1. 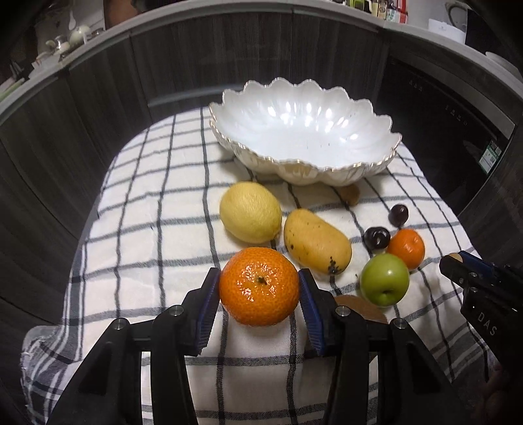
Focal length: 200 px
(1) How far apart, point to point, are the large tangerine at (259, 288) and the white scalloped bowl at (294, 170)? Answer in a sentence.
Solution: The actual distance between the large tangerine at (259, 288) and the white scalloped bowl at (294, 170) is close to 12.8 cm.
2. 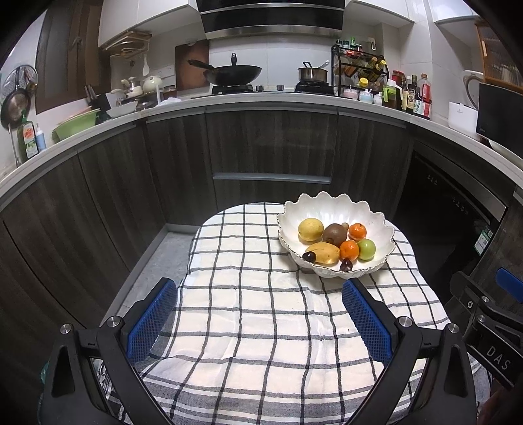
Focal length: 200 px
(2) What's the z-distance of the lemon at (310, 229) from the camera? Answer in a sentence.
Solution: The scene depth at the lemon at (310, 229) is 44.8 cm.
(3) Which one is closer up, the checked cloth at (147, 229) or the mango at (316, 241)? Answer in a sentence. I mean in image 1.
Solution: Looking at the checked cloth at (147, 229) and the mango at (316, 241), what sits nearer the lens is the mango.
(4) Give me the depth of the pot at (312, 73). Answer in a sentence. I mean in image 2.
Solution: The estimated depth of the pot at (312, 73) from the camera is 82.1 cm.
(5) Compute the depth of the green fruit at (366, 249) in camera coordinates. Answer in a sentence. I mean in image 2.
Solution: The camera sees the green fruit at (366, 249) at a depth of 39.6 cm.
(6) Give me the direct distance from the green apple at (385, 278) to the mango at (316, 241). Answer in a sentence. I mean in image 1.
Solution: The vector from the green apple at (385, 278) to the mango at (316, 241) has a length of 6.8 cm.
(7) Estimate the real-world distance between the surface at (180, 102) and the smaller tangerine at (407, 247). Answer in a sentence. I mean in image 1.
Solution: In the real scene, the surface at (180, 102) and the smaller tangerine at (407, 247) are separated by 86.5 cm, point to point.
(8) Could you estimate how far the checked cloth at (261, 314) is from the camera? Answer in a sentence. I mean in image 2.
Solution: The checked cloth at (261, 314) appears at a camera distance of 33.5 cm.
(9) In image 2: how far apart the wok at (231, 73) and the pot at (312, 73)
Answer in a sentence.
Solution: The pot at (312, 73) lies at a distance from the wok at (231, 73) of about 42.2 cm.
